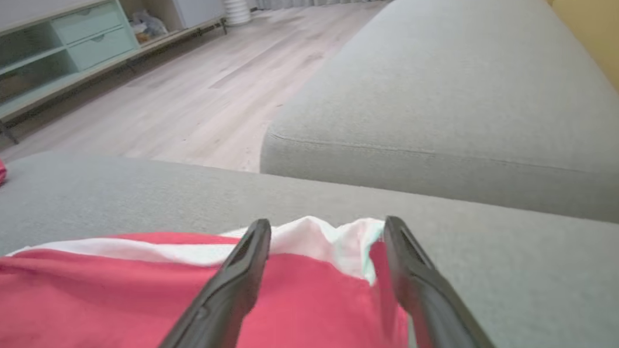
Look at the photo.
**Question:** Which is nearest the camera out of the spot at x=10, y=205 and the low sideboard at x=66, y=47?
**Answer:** The spot at x=10, y=205.

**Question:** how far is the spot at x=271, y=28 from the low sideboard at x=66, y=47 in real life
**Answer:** Roughly 161.3 cm.

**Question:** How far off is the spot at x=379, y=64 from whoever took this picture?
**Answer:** Roughly 55.7 cm.

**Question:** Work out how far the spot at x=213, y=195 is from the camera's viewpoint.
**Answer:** Roughly 30.5 cm.

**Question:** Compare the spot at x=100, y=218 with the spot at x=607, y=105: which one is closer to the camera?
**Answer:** The spot at x=100, y=218.

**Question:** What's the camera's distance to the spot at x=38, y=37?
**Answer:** Roughly 177.2 cm.

